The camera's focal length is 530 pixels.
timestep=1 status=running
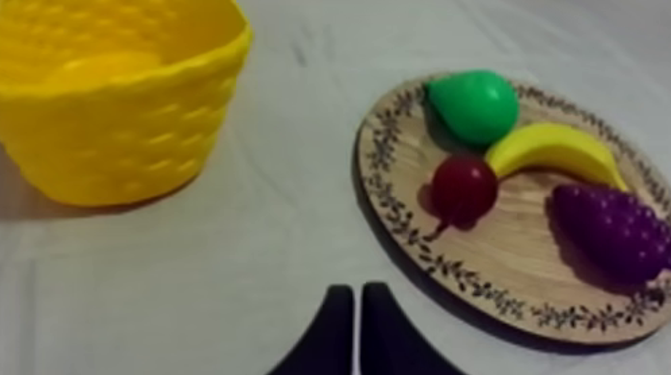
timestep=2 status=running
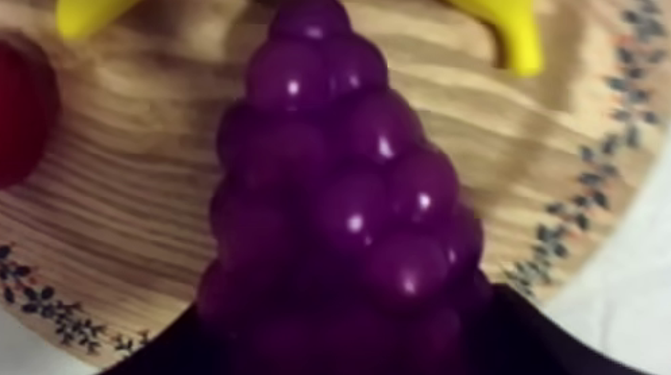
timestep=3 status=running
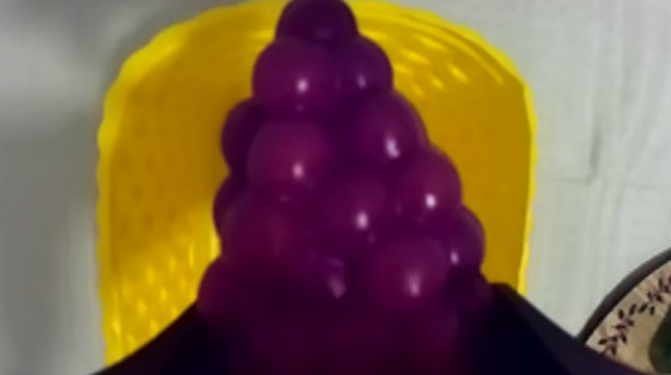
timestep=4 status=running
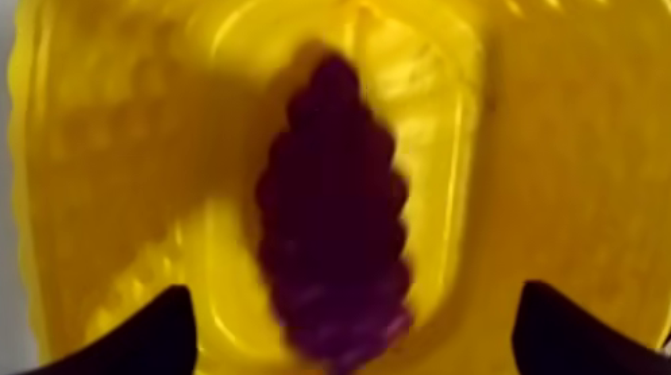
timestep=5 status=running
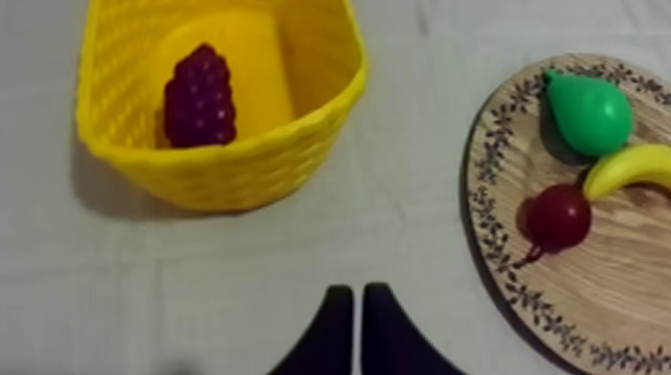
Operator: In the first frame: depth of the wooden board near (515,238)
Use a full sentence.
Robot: From the lens, the wooden board near (515,238) is about 15.2 in away.
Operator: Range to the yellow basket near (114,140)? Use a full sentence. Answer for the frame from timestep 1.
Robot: The yellow basket near (114,140) lies at roughly 11.5 in from the camera.
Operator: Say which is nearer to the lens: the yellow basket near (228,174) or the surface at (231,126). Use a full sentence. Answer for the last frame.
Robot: Of the yellow basket near (228,174) and the surface at (231,126), the shallower in depth is the yellow basket near (228,174).
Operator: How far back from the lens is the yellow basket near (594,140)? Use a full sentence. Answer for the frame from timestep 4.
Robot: The yellow basket near (594,140) has a depth from the camera of 6.5 in.
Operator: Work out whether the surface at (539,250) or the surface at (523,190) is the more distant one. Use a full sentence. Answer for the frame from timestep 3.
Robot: Of the surface at (539,250) and the surface at (523,190), the camera is farther from the surface at (539,250).
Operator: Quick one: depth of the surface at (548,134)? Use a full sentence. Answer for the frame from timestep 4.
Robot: The surface at (548,134) appears at a camera distance of 7.7 in.
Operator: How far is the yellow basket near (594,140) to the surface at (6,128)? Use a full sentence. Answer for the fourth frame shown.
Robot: From the yellow basket near (594,140) to the surface at (6,128) it is 10.6 in.
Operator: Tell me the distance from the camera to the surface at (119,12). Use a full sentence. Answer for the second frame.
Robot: The surface at (119,12) sits 5.6 in from the camera.
